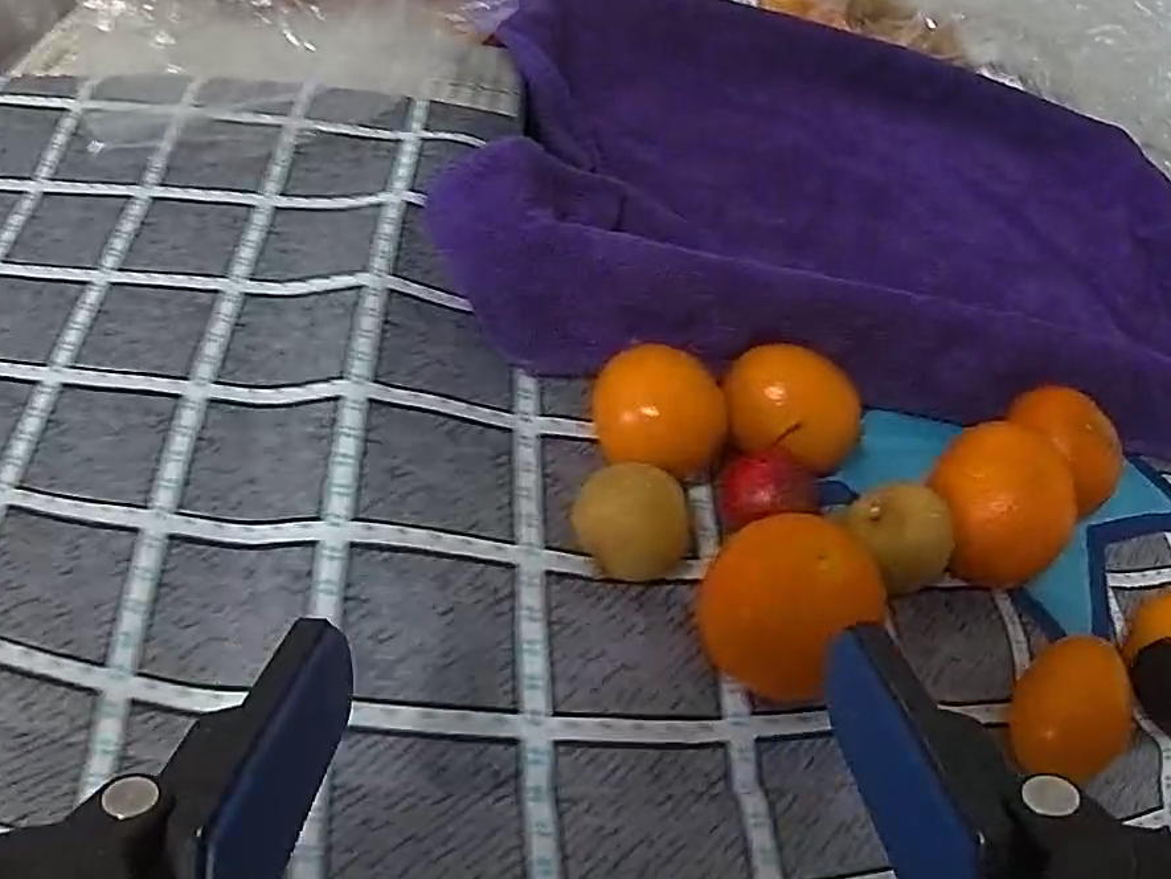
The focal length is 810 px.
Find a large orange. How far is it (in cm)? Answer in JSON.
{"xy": [789, 580], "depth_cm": 15.2}
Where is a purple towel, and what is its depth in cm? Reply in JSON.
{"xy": [723, 180], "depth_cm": 28.0}
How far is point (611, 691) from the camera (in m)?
0.156
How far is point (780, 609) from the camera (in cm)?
15.0
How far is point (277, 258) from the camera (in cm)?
21.9
